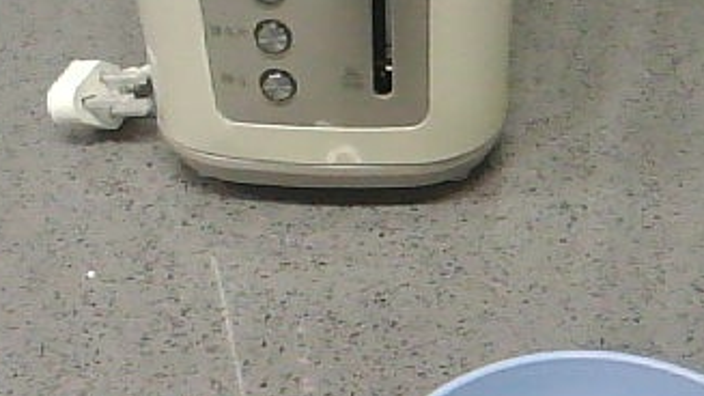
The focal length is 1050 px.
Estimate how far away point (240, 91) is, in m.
0.409
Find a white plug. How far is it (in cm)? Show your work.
Position in the image: (95, 100)
Opposite edges: (100, 61), (100, 130)
Size in pixels = 130 - 61 = 69 px
True size ~ 3.1 cm
Distance from the camera = focal length * true size / size in pixels = 1050 * 3.1 / 69 = 47.2 cm
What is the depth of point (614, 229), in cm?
44.3
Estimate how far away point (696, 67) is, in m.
0.545
